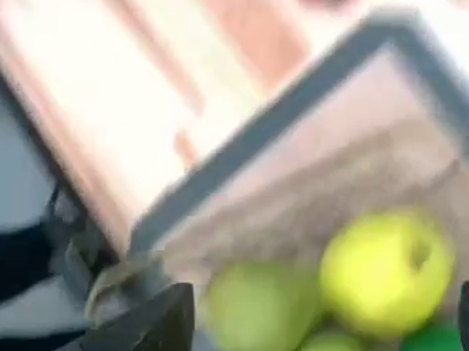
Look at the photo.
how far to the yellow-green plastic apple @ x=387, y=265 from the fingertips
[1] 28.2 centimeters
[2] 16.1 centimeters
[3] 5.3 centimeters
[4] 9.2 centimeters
[2] 16.1 centimeters
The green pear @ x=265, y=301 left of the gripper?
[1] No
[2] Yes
[2] Yes
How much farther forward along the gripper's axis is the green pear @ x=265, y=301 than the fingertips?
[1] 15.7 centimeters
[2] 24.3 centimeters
[1] 15.7 centimeters
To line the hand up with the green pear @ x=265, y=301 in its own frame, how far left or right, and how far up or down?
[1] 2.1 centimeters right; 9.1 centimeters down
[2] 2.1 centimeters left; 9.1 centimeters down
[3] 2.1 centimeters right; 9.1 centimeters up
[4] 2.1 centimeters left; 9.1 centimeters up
[2] 2.1 centimeters left; 9.1 centimeters down
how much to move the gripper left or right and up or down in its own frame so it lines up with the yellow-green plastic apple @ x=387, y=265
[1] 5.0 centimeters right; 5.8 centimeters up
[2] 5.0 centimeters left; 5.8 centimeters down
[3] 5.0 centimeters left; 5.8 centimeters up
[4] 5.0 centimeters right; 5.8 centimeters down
[4] 5.0 centimeters right; 5.8 centimeters down
